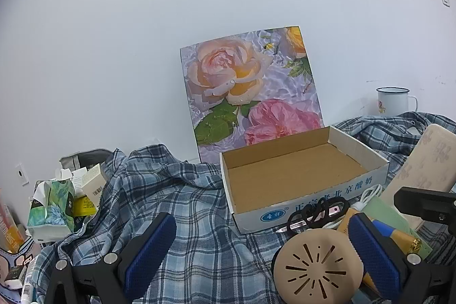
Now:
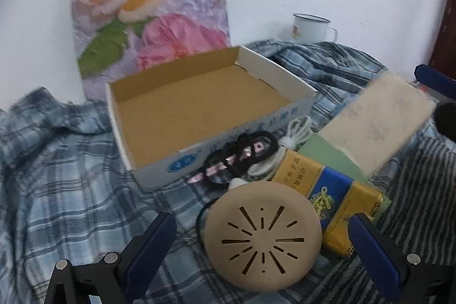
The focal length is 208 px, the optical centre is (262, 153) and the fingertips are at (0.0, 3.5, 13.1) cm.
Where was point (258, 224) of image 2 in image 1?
[315, 258]
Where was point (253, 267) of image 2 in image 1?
[303, 290]
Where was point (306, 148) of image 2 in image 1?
[366, 208]
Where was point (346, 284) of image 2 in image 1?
out of view
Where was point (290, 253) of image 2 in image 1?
[334, 282]
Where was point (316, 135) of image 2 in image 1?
[377, 197]
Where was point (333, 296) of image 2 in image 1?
out of view
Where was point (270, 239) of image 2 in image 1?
[321, 270]
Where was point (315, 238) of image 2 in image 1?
[354, 273]
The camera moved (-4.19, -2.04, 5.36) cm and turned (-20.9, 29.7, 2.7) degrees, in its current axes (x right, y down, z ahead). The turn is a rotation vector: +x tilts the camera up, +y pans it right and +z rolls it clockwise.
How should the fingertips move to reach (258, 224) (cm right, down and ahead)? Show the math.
In image 1: (315, 258)
Lens distortion: too large to triangulate
Depth by eye ≈ 13.1 cm
Right of the camera = (x - centre x) × depth / focal length = (258 - 262) × 13.1 / 208 = -0.3 cm
Down from the camera = (y - centre y) × depth / focal length = (224 - 153) × 13.1 / 208 = 4.5 cm
Offset = (right, down, depth) - fingertips = (-0.3, 4.5, 13.1) - (0.0, 3.5, 13.1) = (-0.3, 1.0, 0.0) cm
Is that point where the fingertips would close? maybe
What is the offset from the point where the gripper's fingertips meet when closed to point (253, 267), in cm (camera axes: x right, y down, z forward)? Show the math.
In image 1: (303, 290)
Lens distortion: too large to triangulate
Depth by eye ≈ 12.4 cm
Right of the camera ≈ -0.6 cm
Down from the camera ≈ 7.6 cm
Offset = (right, down, depth) - fingertips = (-0.6, 7.6, 12.4) - (0.0, 3.5, 13.1) = (-0.6, 4.1, -0.7) cm
Is that point where the fingertips would close? no
